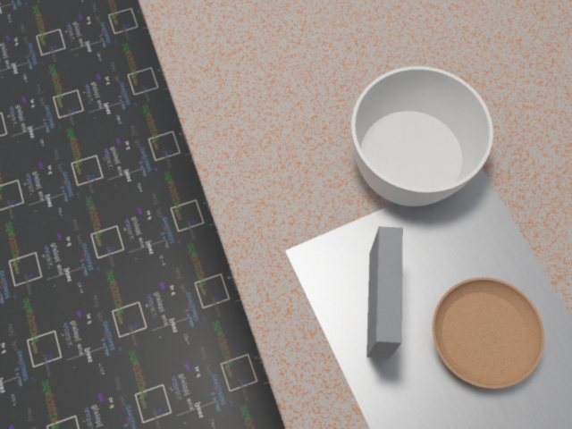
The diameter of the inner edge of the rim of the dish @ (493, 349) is 4.9 inches.
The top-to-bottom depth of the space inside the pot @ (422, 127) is 3.2 inches.
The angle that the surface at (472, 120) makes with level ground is 81°.
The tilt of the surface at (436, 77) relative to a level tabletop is 86°.
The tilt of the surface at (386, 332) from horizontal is 0°.
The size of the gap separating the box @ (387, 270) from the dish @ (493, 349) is 1.9 inches.
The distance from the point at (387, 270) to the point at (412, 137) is 9.5 inches.
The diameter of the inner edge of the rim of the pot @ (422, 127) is 6.4 inches.
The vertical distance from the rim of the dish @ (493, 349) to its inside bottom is 0.7 inches.
